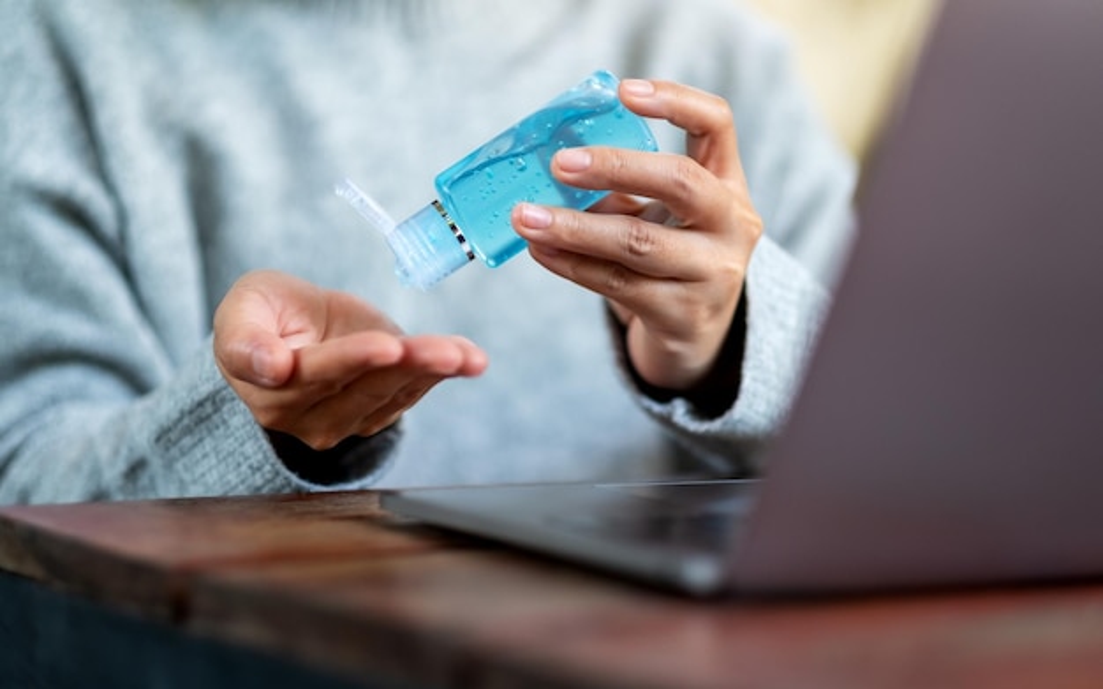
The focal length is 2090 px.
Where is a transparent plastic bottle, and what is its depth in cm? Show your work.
Position in the image: (506, 184)
Edges: (397, 258), (622, 106)
Size in the image = sqrt((622 - 397)^2 + (258 - 106)^2) = 272 px
Physical size ≈ 9.5 cm
Depth = focal length * physical size / size in the image = 2090 * 9.5 / 272 = 73.0 cm
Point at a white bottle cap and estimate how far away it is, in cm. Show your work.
Position in the image: (414, 238)
Edges: (335, 187), (458, 268)
Size in the image = sqrt((458 - 335)^2 + (268 - 187)^2) = 147 px
Physical size ≈ 5.2 cm
Depth = focal length * physical size / size in the image = 2090 * 5.2 / 147 = 73.9 cm
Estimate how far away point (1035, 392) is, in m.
0.516
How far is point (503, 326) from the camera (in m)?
1.058
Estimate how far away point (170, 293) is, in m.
0.982
